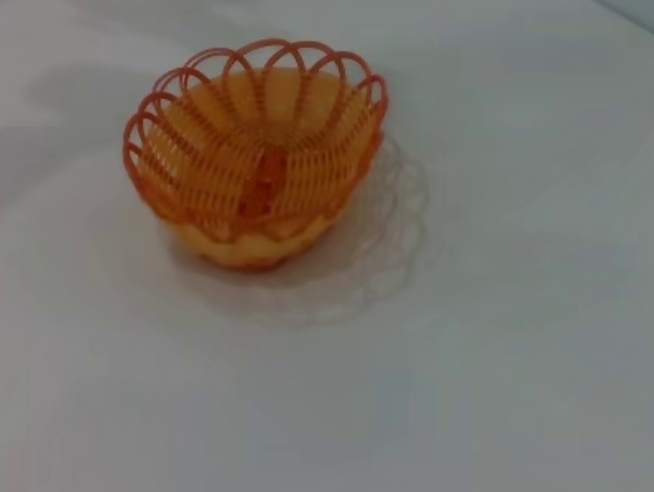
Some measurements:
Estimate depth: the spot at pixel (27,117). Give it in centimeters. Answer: 58.3 cm.
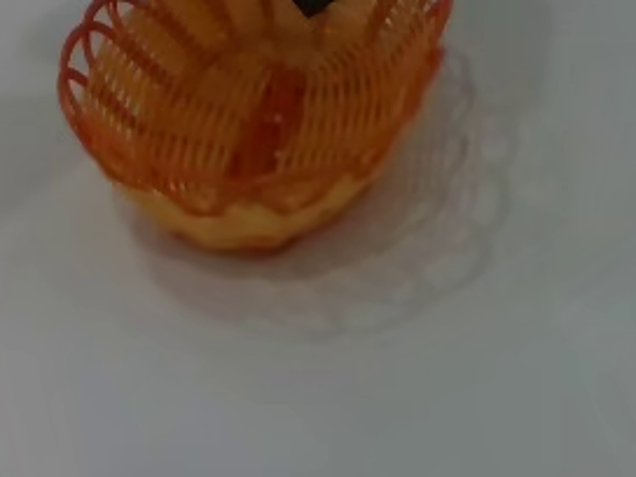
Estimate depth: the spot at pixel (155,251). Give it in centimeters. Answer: 44.4 cm.
